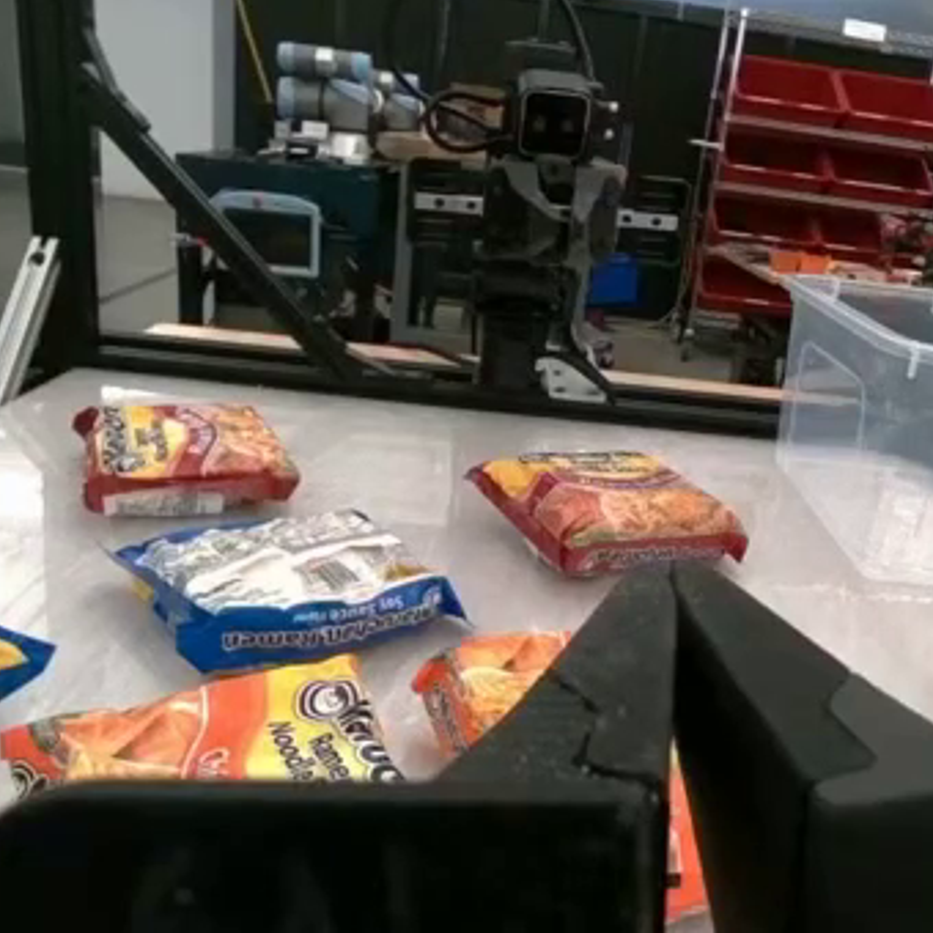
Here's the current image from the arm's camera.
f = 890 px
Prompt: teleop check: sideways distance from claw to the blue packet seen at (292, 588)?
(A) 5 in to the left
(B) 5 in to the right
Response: A

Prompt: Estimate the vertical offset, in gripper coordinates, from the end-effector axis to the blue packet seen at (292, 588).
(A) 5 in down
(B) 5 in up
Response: A

